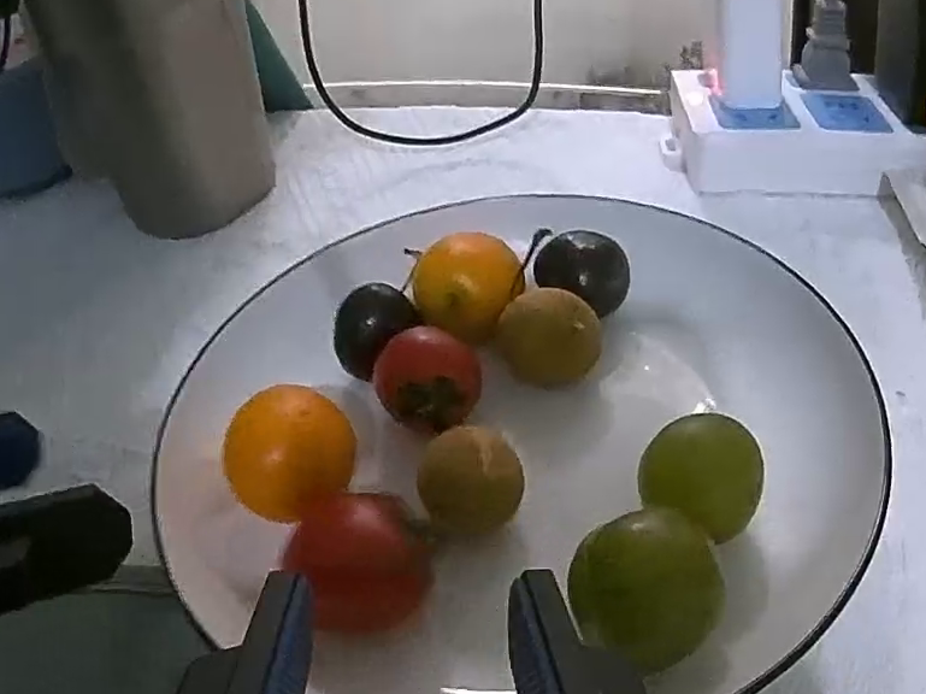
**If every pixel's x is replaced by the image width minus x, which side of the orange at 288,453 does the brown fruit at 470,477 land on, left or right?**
left

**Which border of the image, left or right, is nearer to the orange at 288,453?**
left

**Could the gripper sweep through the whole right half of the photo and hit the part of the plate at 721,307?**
yes

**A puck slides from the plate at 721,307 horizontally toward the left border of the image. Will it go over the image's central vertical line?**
yes

